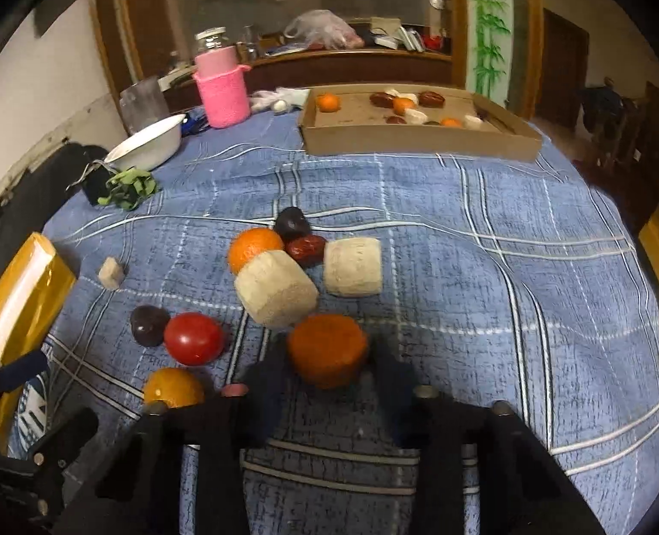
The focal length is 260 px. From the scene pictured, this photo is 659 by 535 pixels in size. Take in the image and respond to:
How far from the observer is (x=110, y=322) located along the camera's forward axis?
14.6 cm

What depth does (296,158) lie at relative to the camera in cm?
24.9

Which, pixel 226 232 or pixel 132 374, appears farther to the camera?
pixel 226 232

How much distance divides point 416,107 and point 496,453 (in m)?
0.397

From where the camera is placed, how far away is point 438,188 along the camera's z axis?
19.4cm

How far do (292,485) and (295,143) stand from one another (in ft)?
1.039

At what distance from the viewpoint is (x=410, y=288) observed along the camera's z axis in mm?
146

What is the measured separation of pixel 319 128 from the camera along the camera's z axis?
0.236m

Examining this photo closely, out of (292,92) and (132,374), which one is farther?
(292,92)

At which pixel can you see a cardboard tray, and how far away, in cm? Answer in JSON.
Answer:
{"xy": [415, 137], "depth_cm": 23.8}

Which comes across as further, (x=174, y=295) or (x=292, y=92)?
(x=292, y=92)

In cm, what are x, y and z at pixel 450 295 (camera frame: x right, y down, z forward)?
(6.9, 1.6, 13.8)

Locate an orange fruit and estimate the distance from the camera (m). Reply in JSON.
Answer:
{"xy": [328, 349], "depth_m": 0.102}

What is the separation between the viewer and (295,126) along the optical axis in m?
0.334

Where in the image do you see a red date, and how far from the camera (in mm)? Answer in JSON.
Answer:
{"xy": [305, 249], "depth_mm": 154}

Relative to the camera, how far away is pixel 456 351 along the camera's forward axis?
11.8 centimetres

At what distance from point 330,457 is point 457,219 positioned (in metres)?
0.177

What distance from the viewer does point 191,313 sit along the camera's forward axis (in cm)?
12.1

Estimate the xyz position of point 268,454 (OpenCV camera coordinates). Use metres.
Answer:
(-0.027, 0.084, 0.095)

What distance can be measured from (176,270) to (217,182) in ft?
0.367
